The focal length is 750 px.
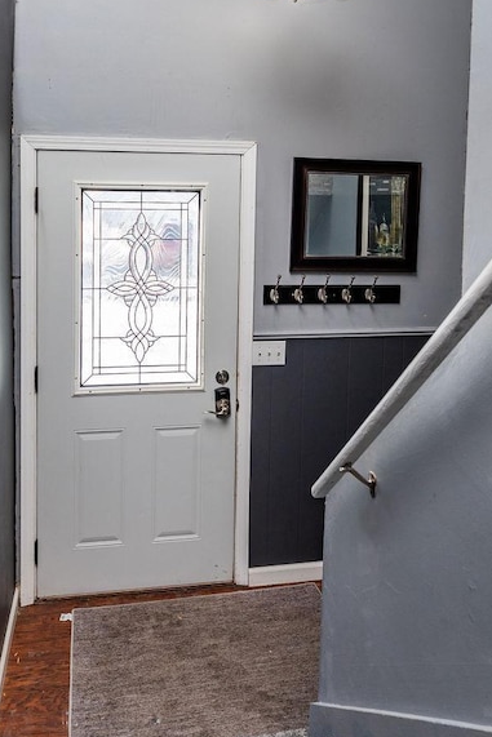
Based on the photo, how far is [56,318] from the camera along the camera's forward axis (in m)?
3.34

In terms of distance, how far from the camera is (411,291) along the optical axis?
375 centimetres

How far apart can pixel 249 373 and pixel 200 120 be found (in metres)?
1.21

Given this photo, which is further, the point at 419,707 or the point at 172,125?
the point at 172,125

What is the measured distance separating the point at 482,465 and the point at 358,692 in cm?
85

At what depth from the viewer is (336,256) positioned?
3.59 meters

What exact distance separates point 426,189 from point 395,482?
7.51 ft

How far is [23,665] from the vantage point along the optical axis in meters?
3.12

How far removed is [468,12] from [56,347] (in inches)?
102

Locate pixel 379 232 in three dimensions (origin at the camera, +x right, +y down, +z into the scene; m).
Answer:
(0.65, -0.67, 3.63)

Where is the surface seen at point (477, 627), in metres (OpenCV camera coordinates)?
(0.42, 0.47, 1.46)

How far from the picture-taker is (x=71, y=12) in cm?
309

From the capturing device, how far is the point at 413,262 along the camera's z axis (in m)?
3.71

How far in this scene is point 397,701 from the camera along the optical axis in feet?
5.82

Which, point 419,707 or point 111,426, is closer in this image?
point 419,707

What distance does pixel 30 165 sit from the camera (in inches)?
124

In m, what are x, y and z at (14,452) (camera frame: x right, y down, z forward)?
(-1.04, 0.37, 3.40)

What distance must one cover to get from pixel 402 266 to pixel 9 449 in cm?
204

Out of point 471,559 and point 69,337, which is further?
point 69,337

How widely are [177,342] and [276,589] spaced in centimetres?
129

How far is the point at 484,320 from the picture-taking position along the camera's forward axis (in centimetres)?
142
